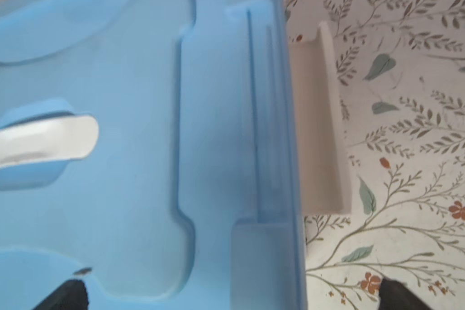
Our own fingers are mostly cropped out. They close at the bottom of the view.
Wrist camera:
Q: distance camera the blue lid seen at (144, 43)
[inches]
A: 6.8
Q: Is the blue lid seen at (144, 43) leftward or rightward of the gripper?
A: left
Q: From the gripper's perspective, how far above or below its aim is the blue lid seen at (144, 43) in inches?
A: 1.9 up
